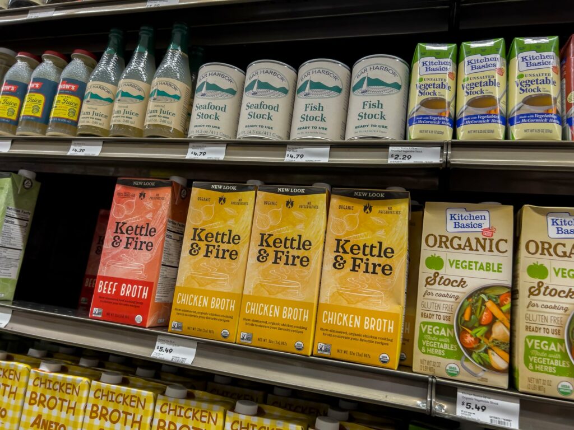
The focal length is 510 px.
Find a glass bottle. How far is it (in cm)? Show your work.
Position in the image: (170, 90)
Opposite edges: (162, 136), (183, 24)
Size in pixels = sqrt((183 - 162)^2 + (136 - 24)^2) = 114 px
True size ≈ 16.6 cm
Depth = focal length * true size / size in pixels = 510 * 16.6 / 114 = 74.3 cm
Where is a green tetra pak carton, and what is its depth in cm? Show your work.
Position in the image: (533, 89)
Opposite edges: (533, 37), (535, 139)
Size in pixels = sqrt((535 - 533)^2 + (139 - 37)^2) = 102 px
True size ≈ 12.2 cm
Depth = focal length * true size / size in pixels = 510 * 12.2 / 102 = 61.0 cm
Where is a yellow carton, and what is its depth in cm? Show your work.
Position in the image: (363, 277)
Opposite edges: (356, 361), (372, 190)
Size in pixels = sqrt((372 - 356)^2 + (361 - 190)^2) = 172 px
True size ≈ 20.7 cm
Depth = focal length * true size / size in pixels = 510 * 20.7 / 172 = 61.4 cm
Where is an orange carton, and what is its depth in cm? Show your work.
Position in the image: (283, 269)
Opposite edges: (274, 349), (294, 186)
Size in pixels = sqrt((294 - 274)^2 + (349 - 186)^2) = 164 px
True size ≈ 20.5 cm
Depth = focal length * true size / size in pixels = 510 * 20.5 / 164 = 63.8 cm
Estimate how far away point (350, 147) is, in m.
0.634
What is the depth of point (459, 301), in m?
0.589
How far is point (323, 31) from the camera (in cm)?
80.1
